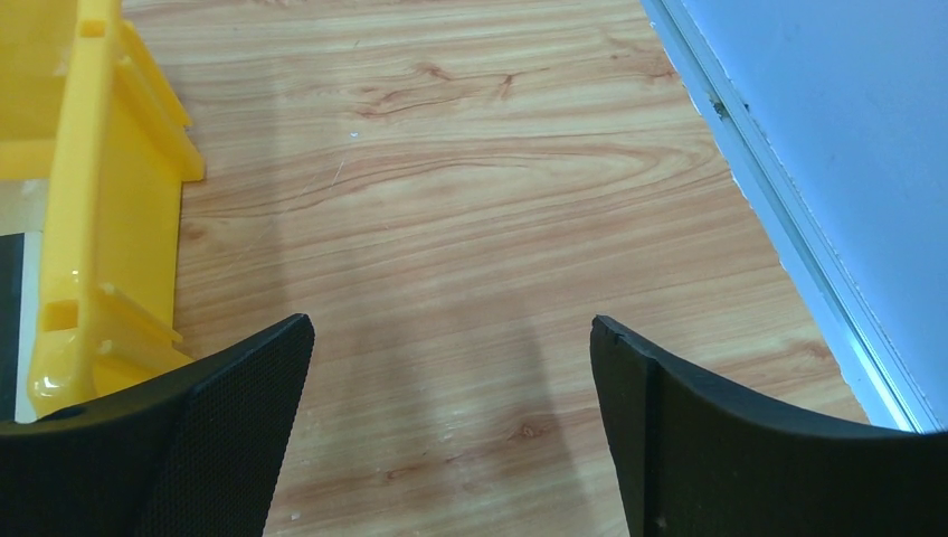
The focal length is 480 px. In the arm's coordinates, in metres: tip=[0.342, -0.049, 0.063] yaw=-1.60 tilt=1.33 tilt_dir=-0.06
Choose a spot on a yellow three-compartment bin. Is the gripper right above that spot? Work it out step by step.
Yellow three-compartment bin: at (93, 116)
Going straight down, the gripper lands at: (439, 367)
Gap right in the picture ≈ -0.101 m
Gap up in the picture ≈ 0.045 m
Picture right, in the arm's axes = (cos(yaw), sin(yaw)) = (cos(-1.60), sin(-1.60)) = (-0.029, -1.000)
Picture up, in the arm's axes = (-sin(yaw), cos(yaw)) = (1.000, -0.029)
Move = gap right × picture right + gap up × picture up = -0.101 × (-0.029, -1.000) + 0.045 × (1.000, -0.029) = (0.048, 0.100) m
Target = tip + move = (0.342, -0.049) + (0.048, 0.100) = (0.390, 0.051) m
Length of the move = √(0.048² + 0.100²) = 0.111 m
Lined up (within 0.02 m)? 0.111 ≥ 0.02, so no
